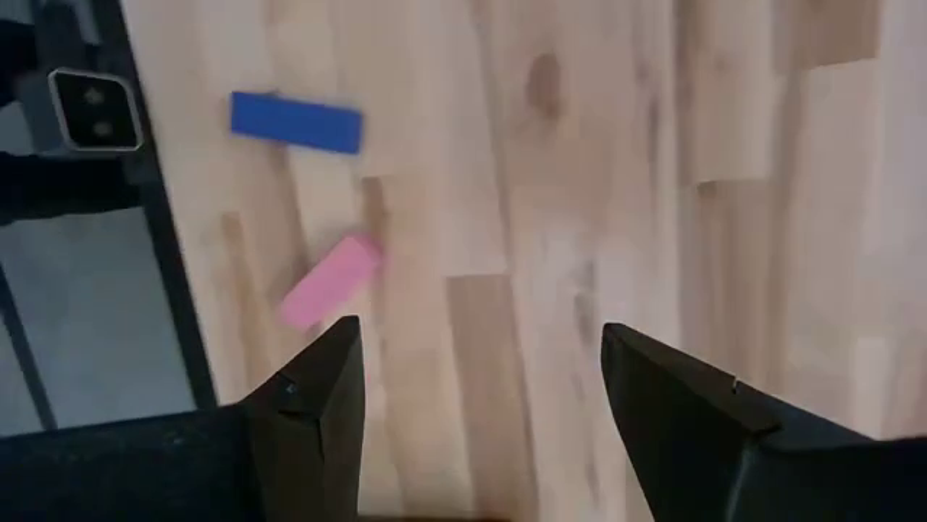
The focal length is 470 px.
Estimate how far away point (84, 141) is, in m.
0.260
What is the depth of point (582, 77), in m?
0.243
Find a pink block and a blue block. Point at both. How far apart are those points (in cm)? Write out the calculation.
Pink block: at (345, 268), depth ~ 28.0 cm
Blue block: at (275, 118), depth ~ 26.6 cm
Offset across the image ~ 9.3 cm
Depth offset = 28.0 - 26.6 = 1.4 cm
Distance = sqrt(offset across the image**2 + depth offset**2) = sqrt(9.3**2 + 1.4**2) = 9.4 cm
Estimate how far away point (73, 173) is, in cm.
28.7
